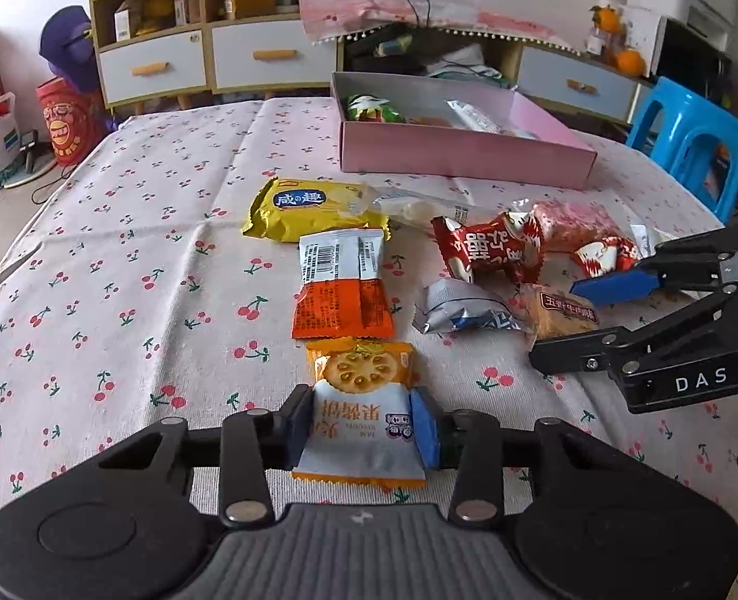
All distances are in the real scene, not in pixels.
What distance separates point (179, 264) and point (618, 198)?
0.417 metres

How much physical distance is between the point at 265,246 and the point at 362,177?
0.373 ft

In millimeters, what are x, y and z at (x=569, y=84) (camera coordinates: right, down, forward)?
(653, -701, 1007)

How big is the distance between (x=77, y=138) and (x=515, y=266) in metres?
1.498

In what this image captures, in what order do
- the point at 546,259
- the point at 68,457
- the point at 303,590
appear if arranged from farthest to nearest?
the point at 546,259
the point at 68,457
the point at 303,590

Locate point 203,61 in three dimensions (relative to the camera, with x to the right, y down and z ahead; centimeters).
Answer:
(-47.7, -69.9, 91.4)

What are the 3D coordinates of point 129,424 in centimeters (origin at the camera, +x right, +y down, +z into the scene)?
(-10.9, 5.6, 14.8)

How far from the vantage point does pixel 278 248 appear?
0.786 ft

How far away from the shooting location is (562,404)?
0.167m

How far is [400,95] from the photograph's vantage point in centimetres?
44.5

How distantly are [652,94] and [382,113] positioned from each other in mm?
1122

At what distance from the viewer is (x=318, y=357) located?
0.548ft

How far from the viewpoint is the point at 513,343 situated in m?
0.192

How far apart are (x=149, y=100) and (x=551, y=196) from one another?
1237mm

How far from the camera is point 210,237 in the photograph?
0.246 meters

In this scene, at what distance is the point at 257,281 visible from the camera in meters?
0.218

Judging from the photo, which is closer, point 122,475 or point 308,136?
point 122,475

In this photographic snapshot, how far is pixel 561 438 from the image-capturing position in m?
0.084

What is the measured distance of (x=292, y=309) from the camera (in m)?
0.204

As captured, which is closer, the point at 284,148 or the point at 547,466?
the point at 547,466

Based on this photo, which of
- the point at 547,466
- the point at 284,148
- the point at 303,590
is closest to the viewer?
the point at 303,590

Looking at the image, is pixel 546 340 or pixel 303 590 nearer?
pixel 303 590

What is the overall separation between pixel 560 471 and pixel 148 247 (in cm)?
26.3
